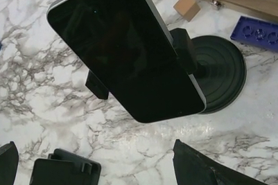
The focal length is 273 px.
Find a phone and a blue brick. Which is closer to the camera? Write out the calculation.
Phone: pixel (128, 46), depth: about 19.4 cm
Blue brick: pixel (260, 32), depth: about 34.7 cm
Compare the depths: 19.4 < 34.7
Closer to the camera: phone
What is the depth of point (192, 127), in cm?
39.2
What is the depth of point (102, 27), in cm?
18.4
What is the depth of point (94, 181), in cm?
47.1
